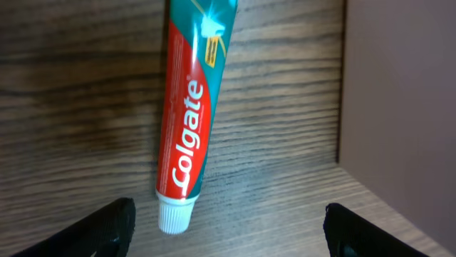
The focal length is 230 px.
Operator: How far is it from the fingertips to the teal toothpaste tube (millimetres)?
Robot: approx. 77 mm
